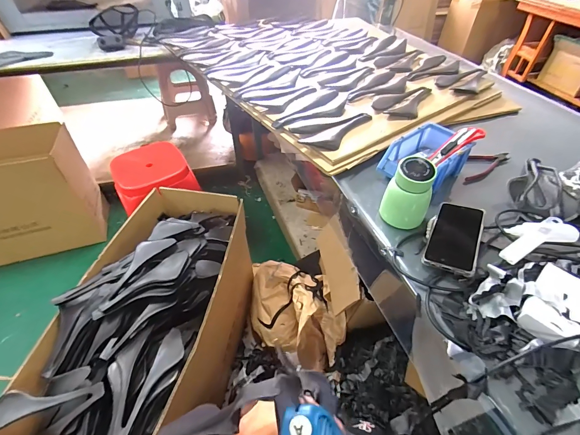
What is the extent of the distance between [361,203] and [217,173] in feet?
4.723

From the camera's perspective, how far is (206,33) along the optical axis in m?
1.372

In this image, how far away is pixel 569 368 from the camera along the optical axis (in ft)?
1.296

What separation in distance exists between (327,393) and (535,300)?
0.780 metres

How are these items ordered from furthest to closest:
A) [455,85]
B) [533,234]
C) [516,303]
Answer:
[455,85]
[533,234]
[516,303]

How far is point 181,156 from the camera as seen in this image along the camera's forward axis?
4.411 feet

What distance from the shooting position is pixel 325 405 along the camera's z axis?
1.005 metres

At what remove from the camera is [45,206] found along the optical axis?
160.5cm

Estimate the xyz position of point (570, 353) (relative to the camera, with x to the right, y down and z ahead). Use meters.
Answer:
(0.370, 0.179, 0.394)

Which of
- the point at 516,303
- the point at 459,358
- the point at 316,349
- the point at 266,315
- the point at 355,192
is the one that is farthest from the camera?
the point at 266,315

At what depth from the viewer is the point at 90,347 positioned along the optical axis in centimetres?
71.7

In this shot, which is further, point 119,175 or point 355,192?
point 119,175

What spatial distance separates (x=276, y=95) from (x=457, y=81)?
58.2 cm

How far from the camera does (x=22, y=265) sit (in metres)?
1.732

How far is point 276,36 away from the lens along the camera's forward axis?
1308 millimetres

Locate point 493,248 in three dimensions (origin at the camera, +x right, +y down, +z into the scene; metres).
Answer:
(0.371, 0.057, 0.546)

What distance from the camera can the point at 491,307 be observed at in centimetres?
45.0

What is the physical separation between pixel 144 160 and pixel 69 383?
903 mm

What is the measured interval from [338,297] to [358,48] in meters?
0.956

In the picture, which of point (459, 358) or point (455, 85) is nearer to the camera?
point (459, 358)

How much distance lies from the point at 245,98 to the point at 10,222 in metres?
1.534

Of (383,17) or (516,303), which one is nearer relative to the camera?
(516,303)

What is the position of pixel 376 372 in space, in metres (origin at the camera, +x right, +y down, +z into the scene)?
(0.274, 0.491, 0.946)
